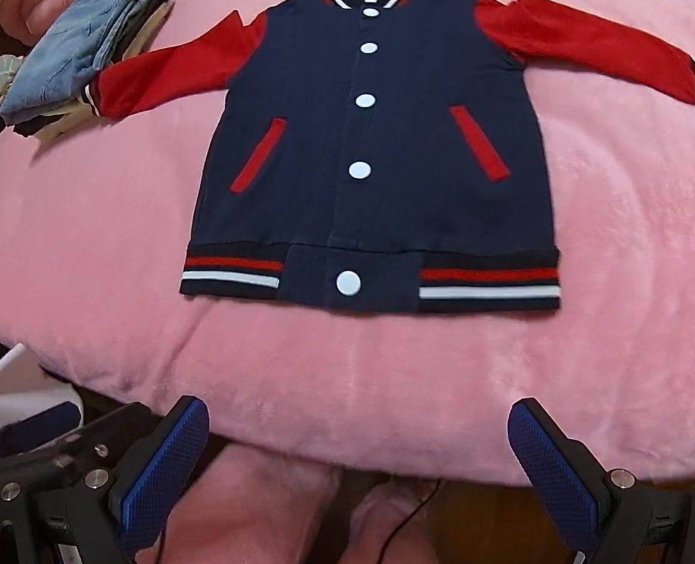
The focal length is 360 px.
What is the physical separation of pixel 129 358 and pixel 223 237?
18.2 centimetres

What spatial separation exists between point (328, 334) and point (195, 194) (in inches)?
9.27

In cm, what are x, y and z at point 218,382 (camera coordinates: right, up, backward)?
(-12.5, -9.6, -32.2)

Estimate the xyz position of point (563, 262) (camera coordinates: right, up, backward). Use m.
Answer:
(0.189, 0.019, -0.276)

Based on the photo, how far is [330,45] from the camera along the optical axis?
0.390m

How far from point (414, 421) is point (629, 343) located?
207 millimetres

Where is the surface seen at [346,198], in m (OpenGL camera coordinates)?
(-0.001, 0.076, -0.325)

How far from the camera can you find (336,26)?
399 millimetres

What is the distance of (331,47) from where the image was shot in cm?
38.9

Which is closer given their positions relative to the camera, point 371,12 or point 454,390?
point 454,390

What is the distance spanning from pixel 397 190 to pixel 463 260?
0.087m

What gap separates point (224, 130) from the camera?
392 mm

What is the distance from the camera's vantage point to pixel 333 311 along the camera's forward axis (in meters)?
0.312

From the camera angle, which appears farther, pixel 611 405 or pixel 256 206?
pixel 256 206

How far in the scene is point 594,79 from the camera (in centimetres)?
30.3

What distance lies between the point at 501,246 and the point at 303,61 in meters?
0.328

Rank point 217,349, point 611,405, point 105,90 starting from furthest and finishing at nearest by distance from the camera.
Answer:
point 105,90, point 217,349, point 611,405

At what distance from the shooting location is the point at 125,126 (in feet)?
1.567

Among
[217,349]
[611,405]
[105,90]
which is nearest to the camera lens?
[611,405]

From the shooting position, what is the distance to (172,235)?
15.04 inches

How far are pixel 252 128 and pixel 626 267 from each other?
16.45 inches

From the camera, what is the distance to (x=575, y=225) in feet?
0.917
